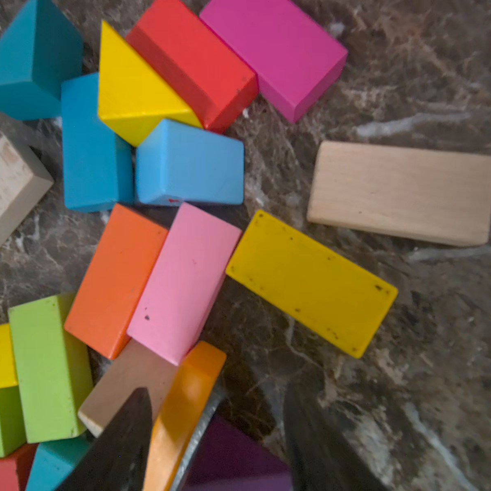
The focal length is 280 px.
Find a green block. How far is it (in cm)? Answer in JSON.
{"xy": [52, 359], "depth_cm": 12.9}
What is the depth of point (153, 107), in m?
0.110
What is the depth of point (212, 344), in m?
0.128
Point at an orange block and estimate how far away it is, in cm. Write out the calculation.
Position in the image: (131, 239)
Edges: (90, 346), (144, 217)
Span in the image = √((144 - 90)² + (346 - 217)²) = 140 px
True span ≈ 6.0 cm
Distance = focal length × true span / span in the image = 280 × 6.0 / 140 = 12.0 cm
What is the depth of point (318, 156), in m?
0.110
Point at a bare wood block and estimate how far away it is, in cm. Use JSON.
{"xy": [410, 193], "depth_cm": 10.1}
